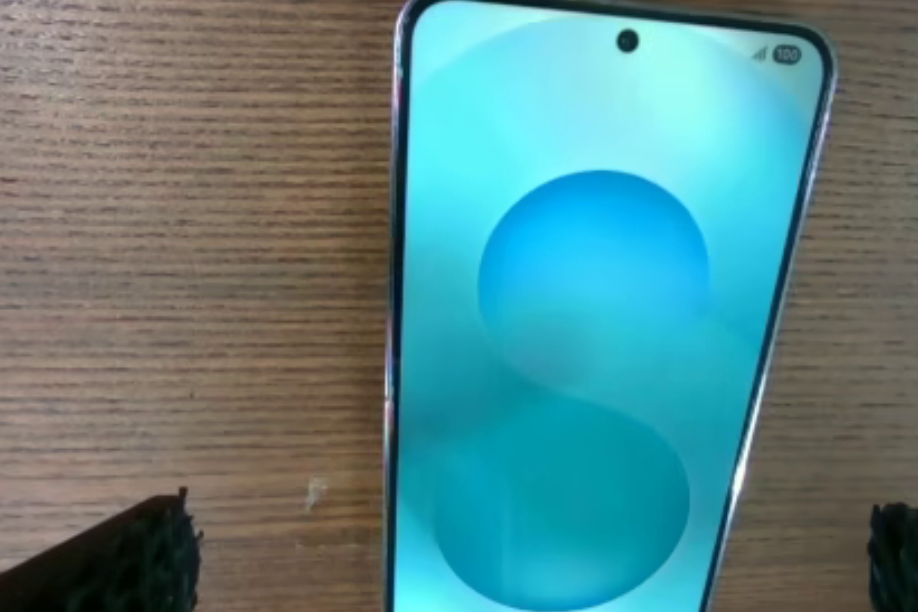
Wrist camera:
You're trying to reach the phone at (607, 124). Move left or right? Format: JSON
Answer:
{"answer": "right"}
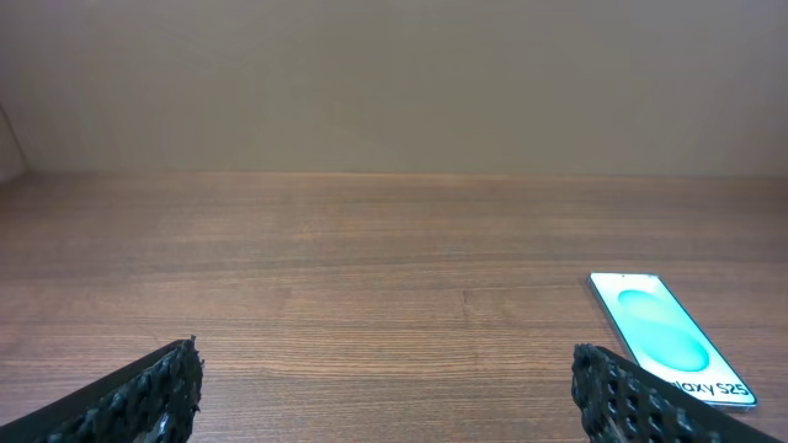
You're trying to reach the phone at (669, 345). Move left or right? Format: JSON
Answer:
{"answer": "right"}
